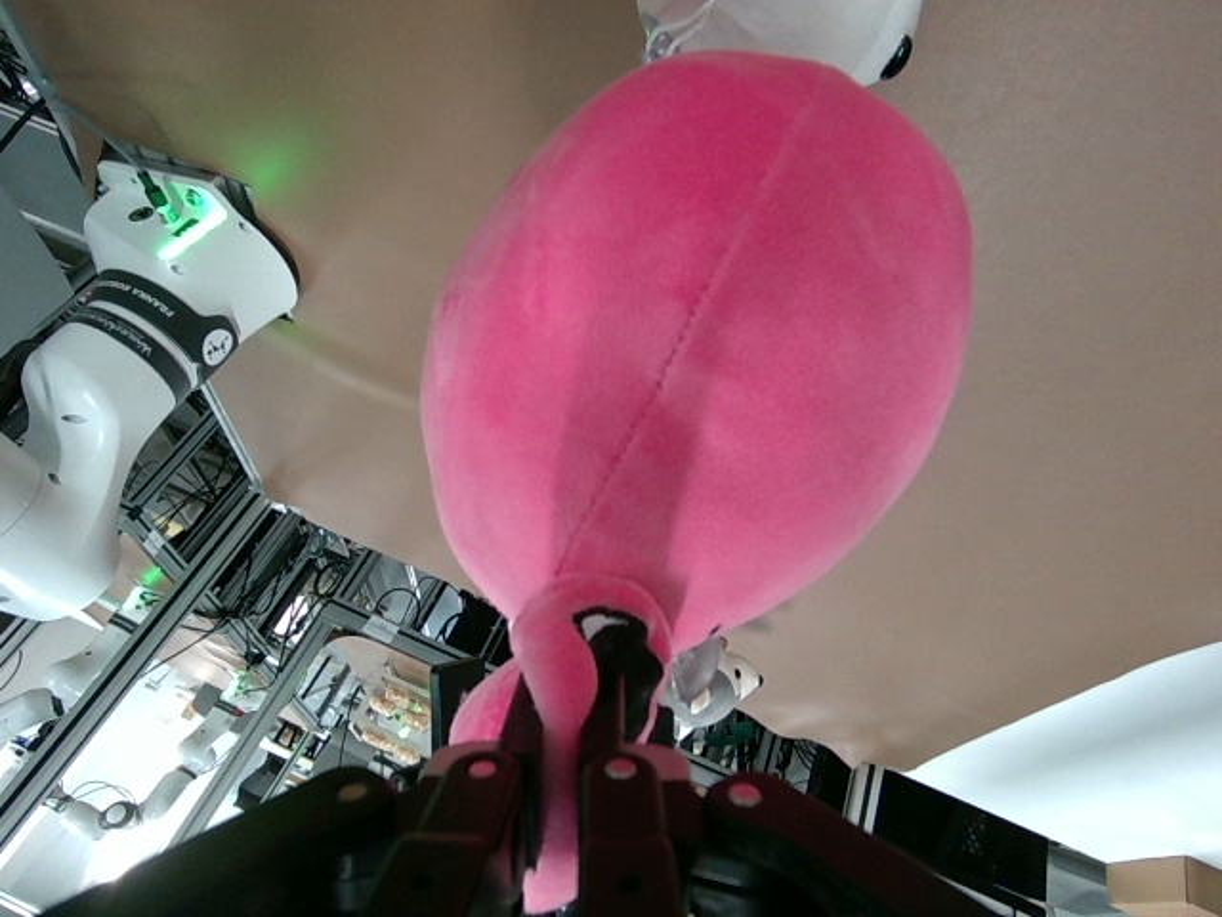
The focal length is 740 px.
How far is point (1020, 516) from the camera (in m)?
0.636
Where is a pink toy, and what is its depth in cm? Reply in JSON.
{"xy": [707, 342], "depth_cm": 14.8}
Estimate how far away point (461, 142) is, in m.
0.559
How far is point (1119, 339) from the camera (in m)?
0.472
